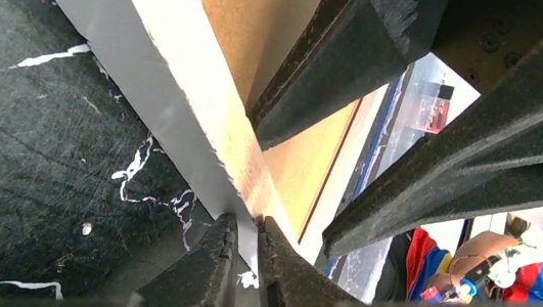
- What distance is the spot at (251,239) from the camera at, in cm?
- about 15.9 centimetres
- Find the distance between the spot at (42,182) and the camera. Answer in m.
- about 0.086 metres
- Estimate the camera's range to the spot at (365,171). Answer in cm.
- about 39.8 centimetres
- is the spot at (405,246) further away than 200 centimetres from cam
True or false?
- false
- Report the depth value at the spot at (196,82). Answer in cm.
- about 9.3 centimetres
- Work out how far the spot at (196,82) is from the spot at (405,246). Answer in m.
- about 1.176 metres
